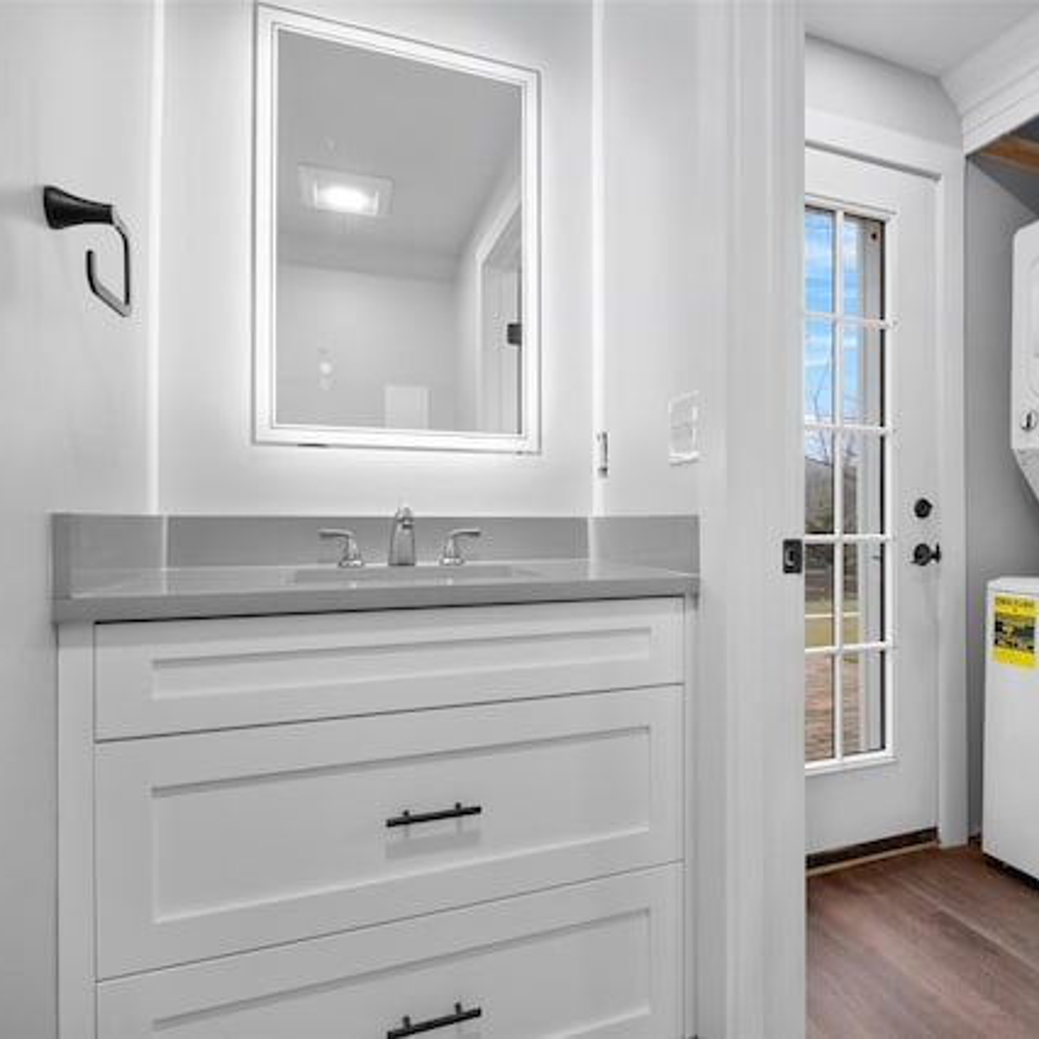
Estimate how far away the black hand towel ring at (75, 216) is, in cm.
87.6
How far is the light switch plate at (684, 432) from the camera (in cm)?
132.8
